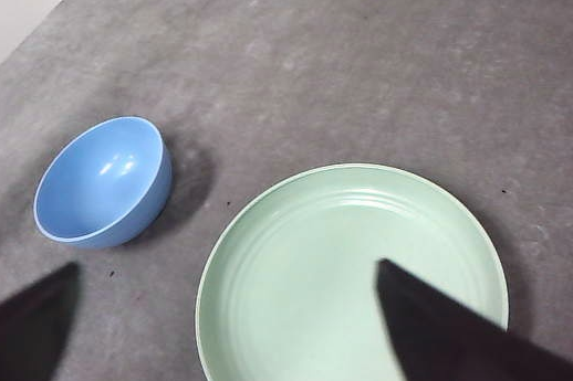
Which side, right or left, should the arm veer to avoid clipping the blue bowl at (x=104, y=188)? Right
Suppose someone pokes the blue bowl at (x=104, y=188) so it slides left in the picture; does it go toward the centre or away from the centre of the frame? Away from the centre
